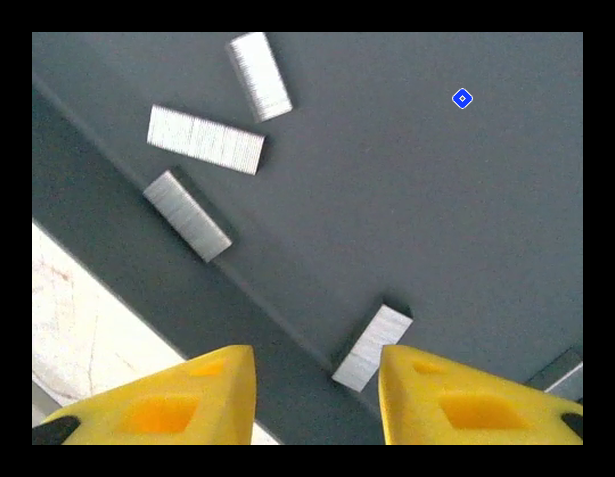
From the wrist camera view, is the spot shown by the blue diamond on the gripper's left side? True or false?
False

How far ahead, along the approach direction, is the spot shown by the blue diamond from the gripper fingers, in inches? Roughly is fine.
3in

